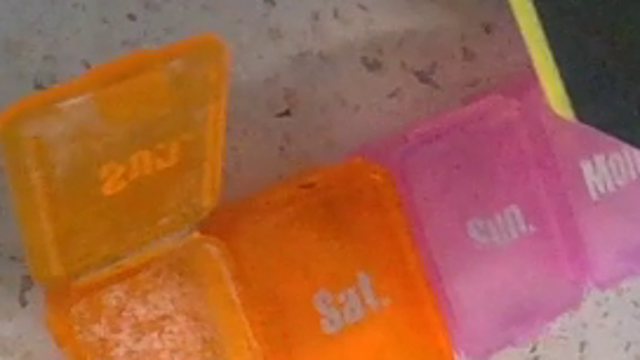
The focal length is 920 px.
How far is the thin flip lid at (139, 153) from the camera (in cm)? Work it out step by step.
Physical size: about 3.3 cm
Edges: (15, 203), (225, 119)
Size in the image = sqrt((225 - 15)^2 + (203 - 119)^2) = 226 px
Distance = focal length * physical size / size in the image = 920 * 3.3 / 226 = 13.4 cm
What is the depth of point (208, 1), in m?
0.160
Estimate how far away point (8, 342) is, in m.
0.147
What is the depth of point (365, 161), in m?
0.149
